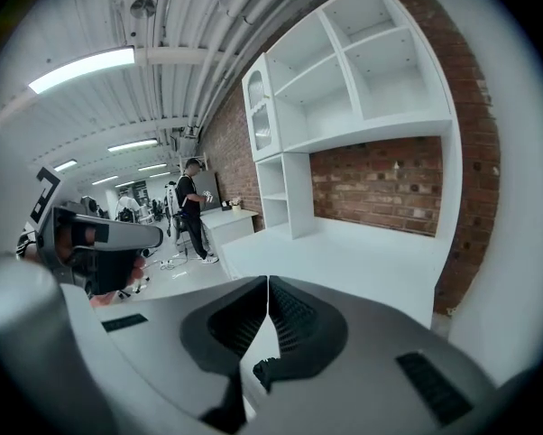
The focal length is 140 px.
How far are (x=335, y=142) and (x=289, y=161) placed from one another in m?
0.26

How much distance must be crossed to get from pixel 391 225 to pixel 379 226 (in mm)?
70

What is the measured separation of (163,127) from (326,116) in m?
3.47

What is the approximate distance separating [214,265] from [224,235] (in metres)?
0.79

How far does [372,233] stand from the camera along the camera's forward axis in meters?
0.61

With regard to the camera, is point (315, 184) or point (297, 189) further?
point (315, 184)

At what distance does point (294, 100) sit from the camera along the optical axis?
0.62 m

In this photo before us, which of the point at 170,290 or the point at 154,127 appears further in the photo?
the point at 154,127

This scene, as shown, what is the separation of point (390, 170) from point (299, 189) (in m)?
0.49

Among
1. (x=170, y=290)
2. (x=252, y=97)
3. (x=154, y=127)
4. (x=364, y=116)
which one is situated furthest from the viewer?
(x=154, y=127)

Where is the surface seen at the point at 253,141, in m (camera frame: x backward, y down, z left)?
(-0.825, -0.508, 0.118)

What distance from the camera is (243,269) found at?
59.5 cm

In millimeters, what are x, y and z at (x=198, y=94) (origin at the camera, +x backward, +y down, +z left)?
(-1347, -1718, 1027)

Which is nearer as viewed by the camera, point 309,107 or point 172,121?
point 309,107

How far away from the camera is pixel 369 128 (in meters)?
0.32

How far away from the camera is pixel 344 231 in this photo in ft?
2.45

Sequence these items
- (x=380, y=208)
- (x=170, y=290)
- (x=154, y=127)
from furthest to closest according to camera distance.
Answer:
(x=154, y=127) → (x=170, y=290) → (x=380, y=208)

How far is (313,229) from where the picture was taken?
0.89m

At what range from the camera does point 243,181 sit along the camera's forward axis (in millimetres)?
1801

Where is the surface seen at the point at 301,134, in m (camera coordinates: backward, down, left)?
(-0.713, -0.493, -0.180)

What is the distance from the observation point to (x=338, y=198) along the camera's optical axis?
80.4 cm

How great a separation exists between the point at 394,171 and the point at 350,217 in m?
0.36

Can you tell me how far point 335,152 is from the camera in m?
0.72
